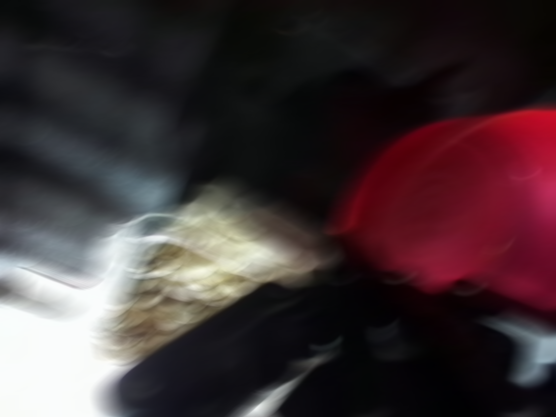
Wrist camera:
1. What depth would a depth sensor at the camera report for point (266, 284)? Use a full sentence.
Looking through the camera, point (266, 284) is about 122 mm away.
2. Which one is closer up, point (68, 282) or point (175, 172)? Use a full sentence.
Comparing point (68, 282) and point (175, 172), the smaller distance from the camera belongs to point (175, 172).
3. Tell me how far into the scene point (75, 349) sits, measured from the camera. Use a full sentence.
From the viewpoint of this photo, point (75, 349) is 375 mm away.
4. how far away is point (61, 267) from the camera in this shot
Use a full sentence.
The distance from the camera to point (61, 267) comes out to 305 mm.
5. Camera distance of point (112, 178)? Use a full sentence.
Point (112, 178) appears at a camera distance of 249 mm.
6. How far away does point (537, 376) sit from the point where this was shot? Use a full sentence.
From where the picture was taken, point (537, 376) is about 105 mm away.
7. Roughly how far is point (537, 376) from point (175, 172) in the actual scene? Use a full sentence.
From point (537, 376) to point (175, 172) it is 193 mm.
